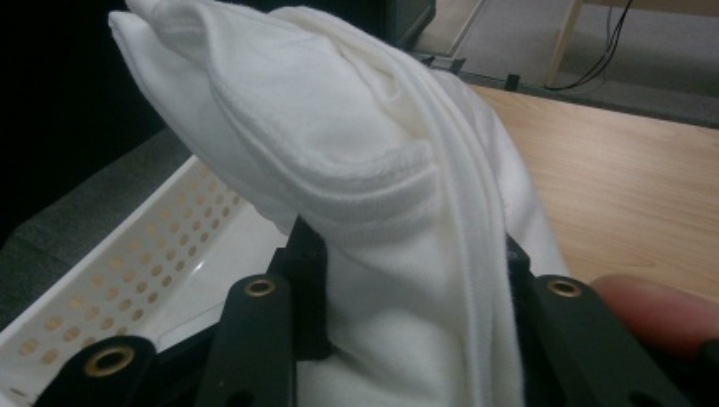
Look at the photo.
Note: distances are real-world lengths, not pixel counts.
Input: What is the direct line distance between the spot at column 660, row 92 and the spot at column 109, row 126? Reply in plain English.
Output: 194.2 centimeters
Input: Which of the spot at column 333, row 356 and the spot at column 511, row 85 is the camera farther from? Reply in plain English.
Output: Farther: the spot at column 511, row 85
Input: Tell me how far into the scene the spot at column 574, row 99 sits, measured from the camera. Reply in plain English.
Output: 143.3 centimeters from the camera.
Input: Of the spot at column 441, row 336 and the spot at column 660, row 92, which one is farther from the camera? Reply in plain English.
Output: The spot at column 660, row 92 lies farther out.
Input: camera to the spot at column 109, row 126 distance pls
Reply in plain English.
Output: Around 107.1 centimeters.
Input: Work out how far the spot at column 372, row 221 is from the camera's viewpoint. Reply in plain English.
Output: It's roughly 7.8 centimeters from the lens.
